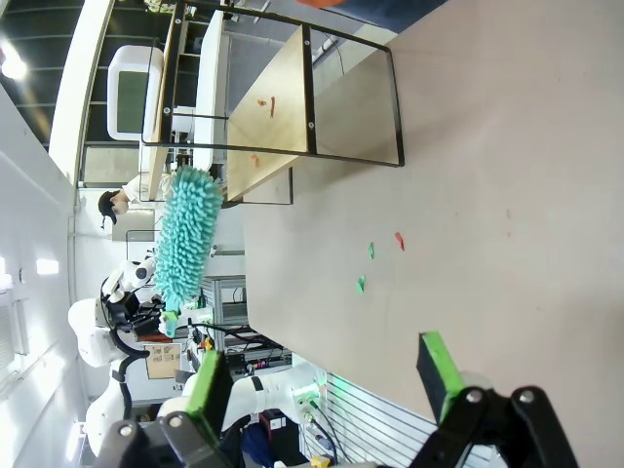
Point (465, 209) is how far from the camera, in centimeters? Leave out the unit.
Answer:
40.5
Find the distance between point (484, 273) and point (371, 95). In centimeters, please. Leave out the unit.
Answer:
35.3
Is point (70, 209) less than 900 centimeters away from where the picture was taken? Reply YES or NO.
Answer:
YES
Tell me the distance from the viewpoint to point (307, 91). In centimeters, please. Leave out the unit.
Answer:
42.9
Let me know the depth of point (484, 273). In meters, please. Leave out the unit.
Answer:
0.383
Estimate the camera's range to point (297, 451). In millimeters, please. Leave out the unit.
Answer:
2108
